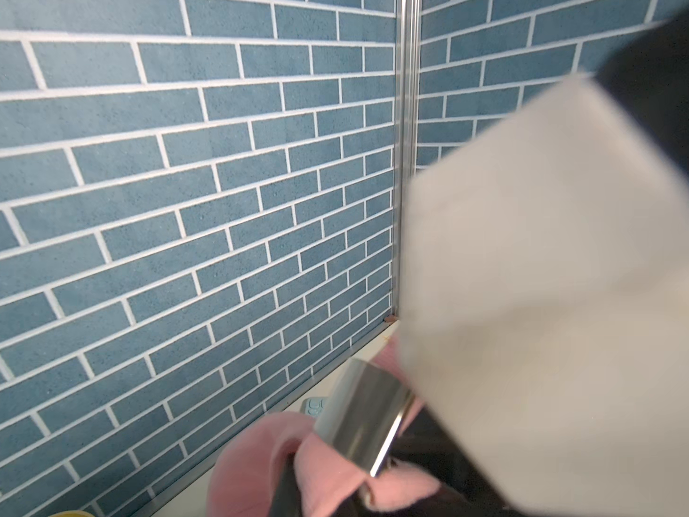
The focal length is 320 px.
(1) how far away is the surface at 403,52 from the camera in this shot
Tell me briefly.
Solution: Around 633 mm.
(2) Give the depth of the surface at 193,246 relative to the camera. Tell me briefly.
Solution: Maybe 417 mm.
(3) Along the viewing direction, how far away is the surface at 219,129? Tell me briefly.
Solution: Somewhere near 414 mm.
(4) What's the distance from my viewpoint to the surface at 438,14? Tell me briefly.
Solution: Somewhere near 599 mm.
